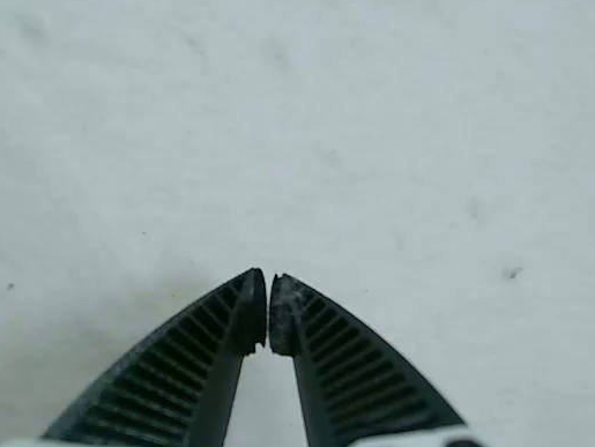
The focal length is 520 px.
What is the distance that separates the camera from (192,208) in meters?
0.150

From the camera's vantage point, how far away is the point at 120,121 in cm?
14.7

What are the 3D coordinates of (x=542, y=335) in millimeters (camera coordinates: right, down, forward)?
(81, 37, 176)

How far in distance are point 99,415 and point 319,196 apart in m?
0.091

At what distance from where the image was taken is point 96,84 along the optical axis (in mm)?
146

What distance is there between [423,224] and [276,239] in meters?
0.048

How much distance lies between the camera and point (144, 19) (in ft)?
0.496

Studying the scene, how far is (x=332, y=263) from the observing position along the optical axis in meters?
0.159

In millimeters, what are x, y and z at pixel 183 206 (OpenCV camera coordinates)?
(-33, -5, 149)

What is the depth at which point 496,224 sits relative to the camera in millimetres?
174

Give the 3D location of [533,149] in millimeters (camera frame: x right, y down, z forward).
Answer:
(79, -25, 180)

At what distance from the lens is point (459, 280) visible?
0.169 meters

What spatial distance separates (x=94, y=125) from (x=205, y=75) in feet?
0.114

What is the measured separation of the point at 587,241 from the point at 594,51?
0.224 feet

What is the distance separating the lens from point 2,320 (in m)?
0.135

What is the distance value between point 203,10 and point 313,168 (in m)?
0.057

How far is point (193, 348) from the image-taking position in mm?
104

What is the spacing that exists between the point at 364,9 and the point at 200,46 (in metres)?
0.054
